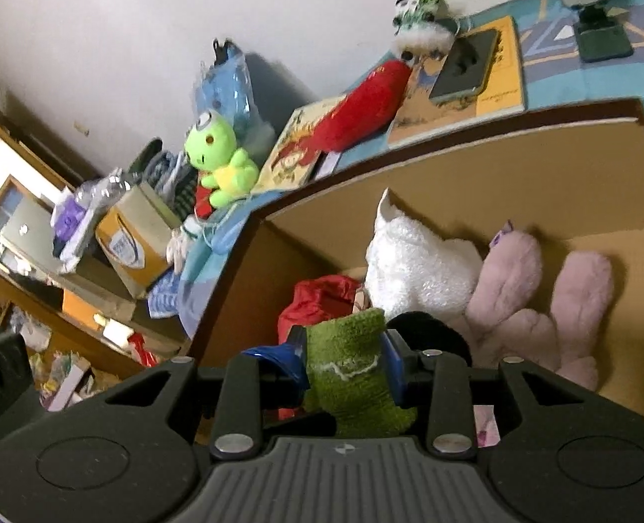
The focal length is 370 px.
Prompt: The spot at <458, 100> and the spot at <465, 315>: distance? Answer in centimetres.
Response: 29.2

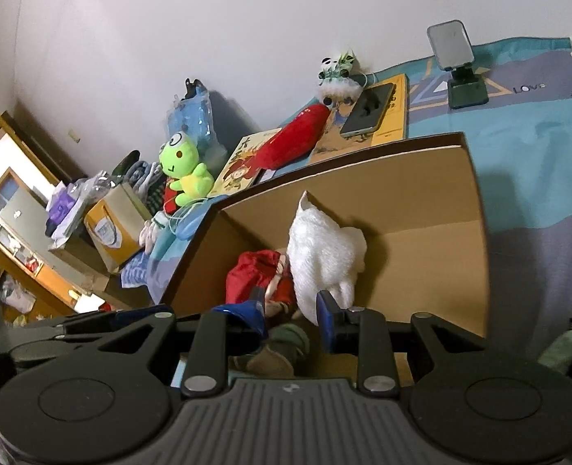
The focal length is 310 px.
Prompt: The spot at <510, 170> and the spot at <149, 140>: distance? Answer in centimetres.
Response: 114.8

